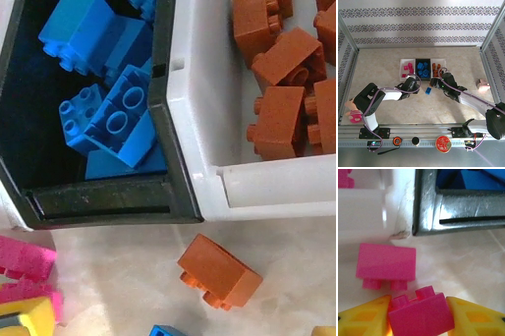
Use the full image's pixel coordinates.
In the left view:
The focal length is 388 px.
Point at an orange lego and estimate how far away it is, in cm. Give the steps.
Location: (220, 271)
Edges: (184, 252), (248, 300)
Apparent span = sqrt((248 - 184)^2 + (300 - 252)^2) = 80 px
True span: about 4.1 cm
Depth = focal length * true span / apparent span = 388 * 4.1 / 80 = 19.9 cm
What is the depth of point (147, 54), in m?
0.26
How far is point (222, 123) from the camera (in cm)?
19.9
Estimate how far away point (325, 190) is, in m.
0.17
